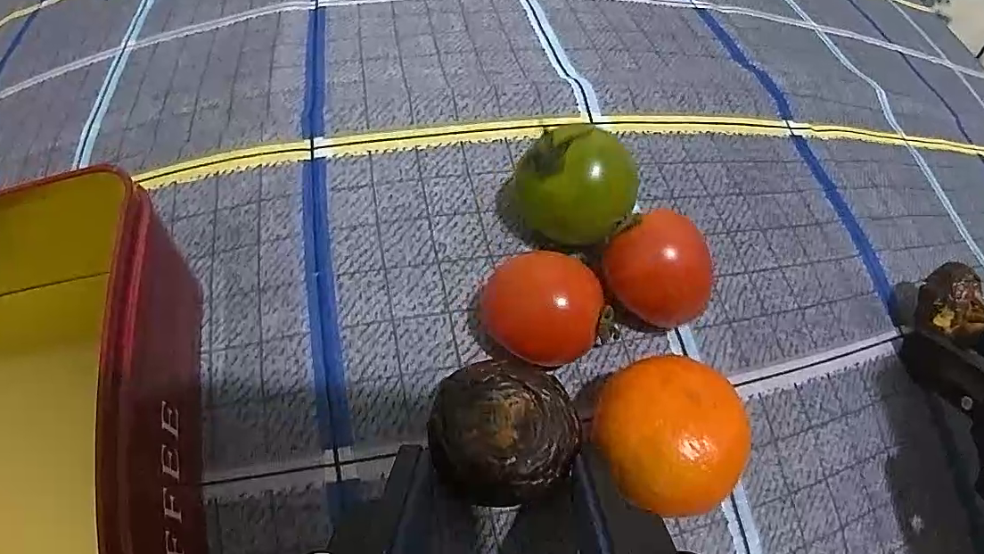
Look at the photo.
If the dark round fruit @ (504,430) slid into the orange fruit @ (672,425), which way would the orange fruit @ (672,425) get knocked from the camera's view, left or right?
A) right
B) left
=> A) right
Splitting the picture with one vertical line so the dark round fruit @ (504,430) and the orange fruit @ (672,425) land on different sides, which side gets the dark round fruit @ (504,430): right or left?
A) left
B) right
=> A) left
